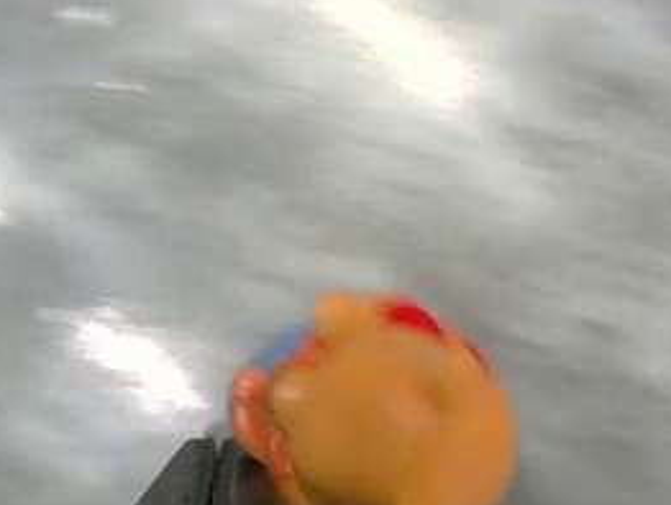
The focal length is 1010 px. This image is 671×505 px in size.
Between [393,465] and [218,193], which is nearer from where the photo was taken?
[393,465]

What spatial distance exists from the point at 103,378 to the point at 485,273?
0.193ft

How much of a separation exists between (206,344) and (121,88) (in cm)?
4.0

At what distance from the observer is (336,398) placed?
0.126 m

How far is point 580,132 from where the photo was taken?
5.79 inches

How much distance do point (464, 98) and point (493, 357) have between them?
0.037 meters

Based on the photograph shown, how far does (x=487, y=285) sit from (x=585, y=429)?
0.025 metres

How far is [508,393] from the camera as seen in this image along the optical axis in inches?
5.81

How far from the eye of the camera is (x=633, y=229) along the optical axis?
0.147m

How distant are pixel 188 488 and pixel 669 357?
7.2 centimetres

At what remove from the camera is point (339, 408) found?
0.126 meters

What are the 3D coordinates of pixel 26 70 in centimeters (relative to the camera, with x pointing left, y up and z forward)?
(4.7, 2.7, 15.1)

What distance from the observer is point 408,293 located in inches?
5.83

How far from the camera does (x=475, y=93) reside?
5.82 inches

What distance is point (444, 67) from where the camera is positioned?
0.148 meters

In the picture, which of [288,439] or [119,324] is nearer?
[288,439]

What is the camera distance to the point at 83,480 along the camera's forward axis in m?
0.150

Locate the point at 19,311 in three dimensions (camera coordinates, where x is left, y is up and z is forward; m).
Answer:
(0.049, -0.009, 0.151)

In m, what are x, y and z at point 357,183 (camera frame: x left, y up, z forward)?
(-0.003, 0.010, 0.148)
